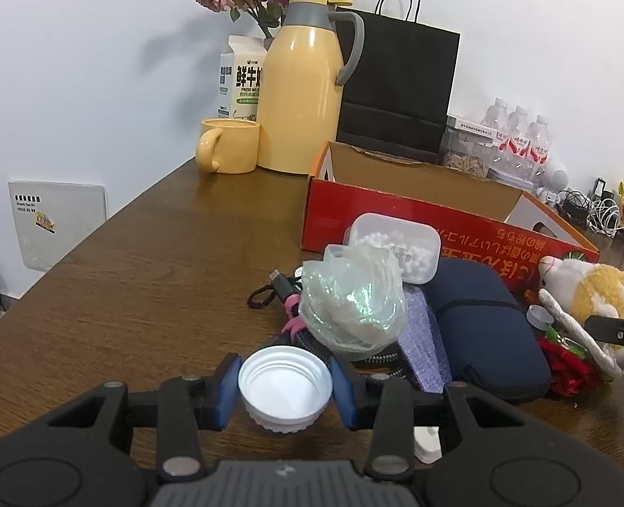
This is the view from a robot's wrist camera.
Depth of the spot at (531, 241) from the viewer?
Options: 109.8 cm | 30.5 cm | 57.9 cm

30.5 cm

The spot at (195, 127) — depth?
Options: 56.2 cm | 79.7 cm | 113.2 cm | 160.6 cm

79.7 cm

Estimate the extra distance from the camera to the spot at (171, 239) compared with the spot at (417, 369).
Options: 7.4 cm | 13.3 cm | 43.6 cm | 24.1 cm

13.3 cm

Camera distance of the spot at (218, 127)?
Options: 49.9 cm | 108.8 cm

49.9 cm

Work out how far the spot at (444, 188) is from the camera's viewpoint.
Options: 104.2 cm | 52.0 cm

52.0 cm

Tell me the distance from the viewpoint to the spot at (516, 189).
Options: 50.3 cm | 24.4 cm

50.3 cm

